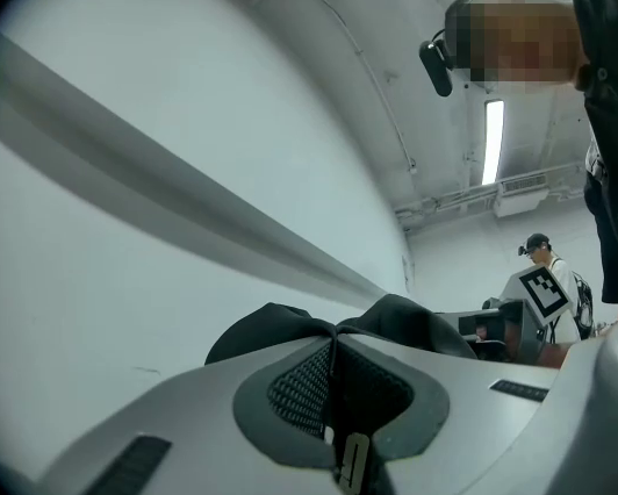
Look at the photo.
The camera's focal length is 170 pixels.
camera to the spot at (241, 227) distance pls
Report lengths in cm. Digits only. 60.2
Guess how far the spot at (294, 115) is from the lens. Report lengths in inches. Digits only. 31.1
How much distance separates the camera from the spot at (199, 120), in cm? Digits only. 38.1
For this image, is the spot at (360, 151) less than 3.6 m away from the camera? Yes.
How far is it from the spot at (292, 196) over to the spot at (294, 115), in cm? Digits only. 51.2
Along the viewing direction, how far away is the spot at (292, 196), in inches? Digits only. 25.4
